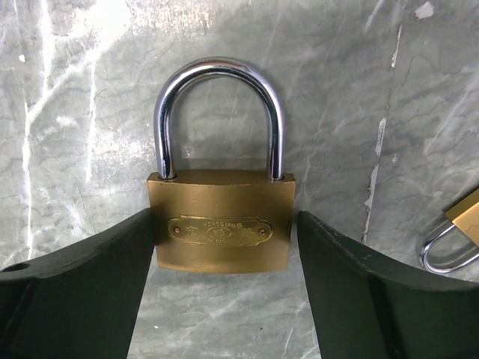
Once the picture is rotated 180 degrees, which would have the smaller top-origin y pixel value, the steel shackle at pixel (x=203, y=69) or the smaller padlock at pixel (x=462, y=216)?
a) the smaller padlock
b) the steel shackle
Answer: a) the smaller padlock
Suppose the smaller padlock at pixel (x=462, y=216) gets carried past the steel shackle to its far side. Would it go right or left across the image?
a) right
b) left
Answer: b) left
In a coordinate system for this image where y increases upward, would the steel shackle get a higher y value than the larger brass padlock at pixel (x=223, y=221)?
a) yes
b) no
Answer: a) yes
Compared with the steel shackle, which side edge of the frame is the smaller padlock at pixel (x=462, y=216) closer to, right or left?
a) right
b) left
Answer: a) right
